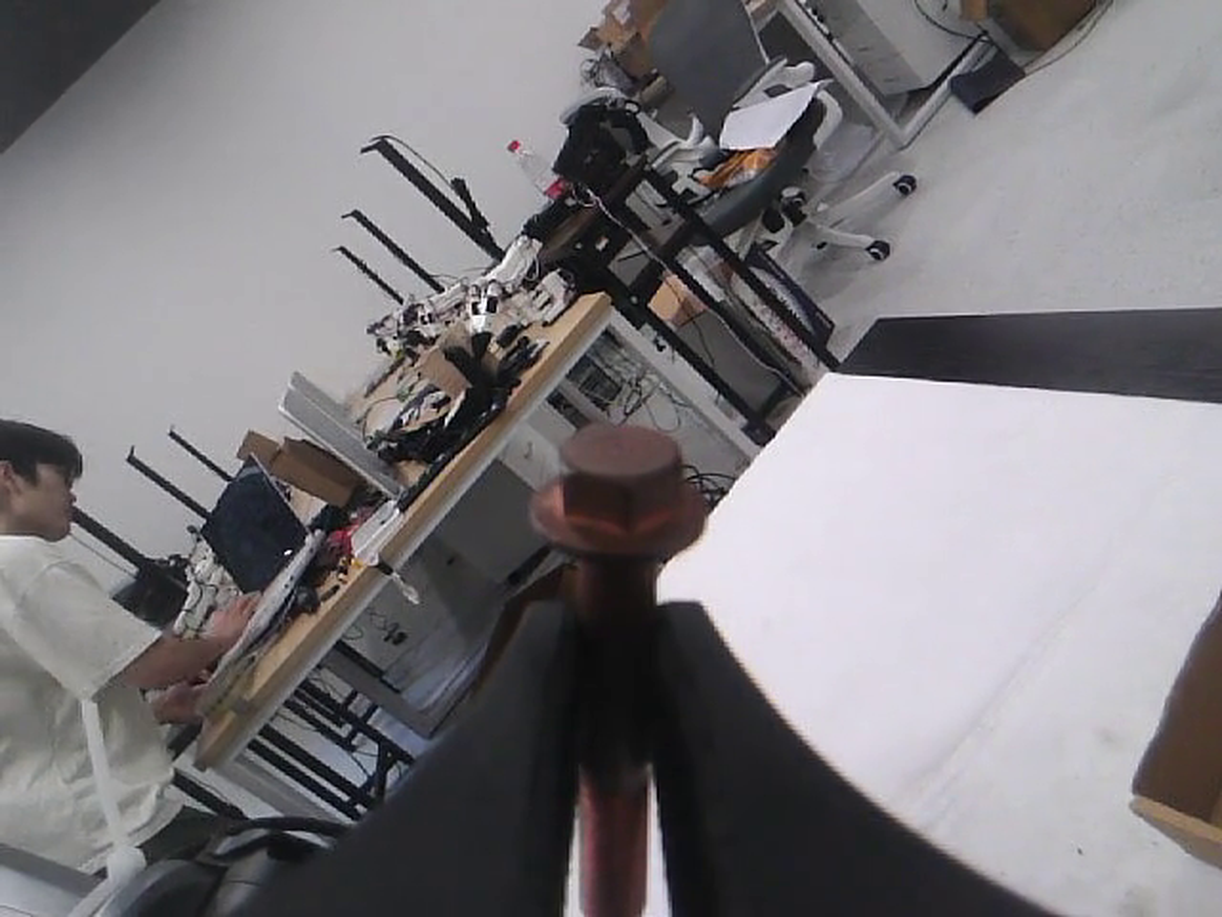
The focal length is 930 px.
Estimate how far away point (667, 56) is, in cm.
335.9
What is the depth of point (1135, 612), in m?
0.452
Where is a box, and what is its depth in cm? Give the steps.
Location: (298, 463)
Opposite edges: (245, 436), (354, 491)
Size in pixels = √((354 - 245)² + (491 - 436)²) = 122 px
Actual size ≈ 28.8 cm
Depth = focal length · actual size / size in pixels = 930 · 28.8 / 122 = 219.5 cm
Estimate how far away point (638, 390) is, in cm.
368.4
